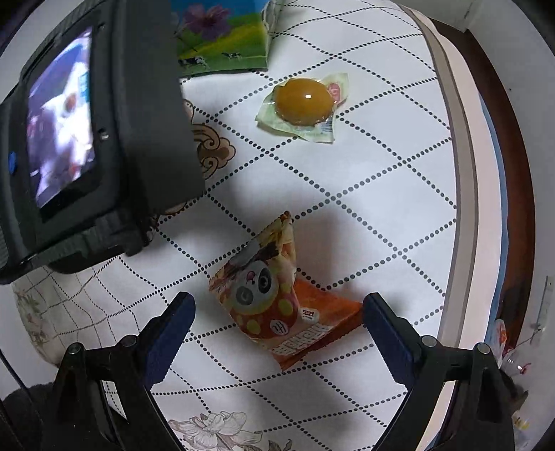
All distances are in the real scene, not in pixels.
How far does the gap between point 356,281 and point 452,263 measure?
0.084 metres

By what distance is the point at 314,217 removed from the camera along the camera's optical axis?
0.162m

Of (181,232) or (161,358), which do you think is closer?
(161,358)

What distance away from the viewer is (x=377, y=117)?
15.0cm

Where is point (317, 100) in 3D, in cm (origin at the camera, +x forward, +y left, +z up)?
(14.6, -3.0, 9.5)

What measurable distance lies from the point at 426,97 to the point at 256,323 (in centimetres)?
23.2

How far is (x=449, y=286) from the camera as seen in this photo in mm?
131

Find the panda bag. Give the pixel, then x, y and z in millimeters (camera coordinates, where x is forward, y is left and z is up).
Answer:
[276, 302], at (127, 1, -46)

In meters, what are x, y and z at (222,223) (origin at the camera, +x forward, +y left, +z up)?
(0.176, 0.045, 0.002)

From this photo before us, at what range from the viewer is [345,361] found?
148mm

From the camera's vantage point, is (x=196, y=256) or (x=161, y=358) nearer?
(x=161, y=358)

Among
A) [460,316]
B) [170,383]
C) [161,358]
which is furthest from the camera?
[170,383]

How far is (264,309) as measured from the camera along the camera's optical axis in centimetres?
13.1

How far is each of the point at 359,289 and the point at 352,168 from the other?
9.2 centimetres

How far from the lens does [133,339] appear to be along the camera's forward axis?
0.210 feet

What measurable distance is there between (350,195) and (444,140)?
0.335 feet

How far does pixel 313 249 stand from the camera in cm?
16.2

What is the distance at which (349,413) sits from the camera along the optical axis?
0.138 m
